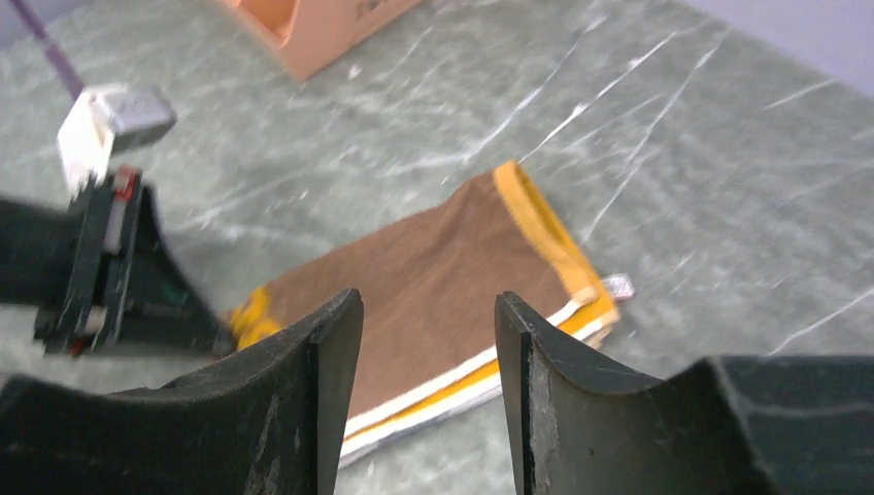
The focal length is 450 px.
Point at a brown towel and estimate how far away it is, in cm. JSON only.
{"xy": [483, 246], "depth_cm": 29.7}
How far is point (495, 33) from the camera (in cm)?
42.0
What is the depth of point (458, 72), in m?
0.403
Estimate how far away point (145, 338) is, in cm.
25.8
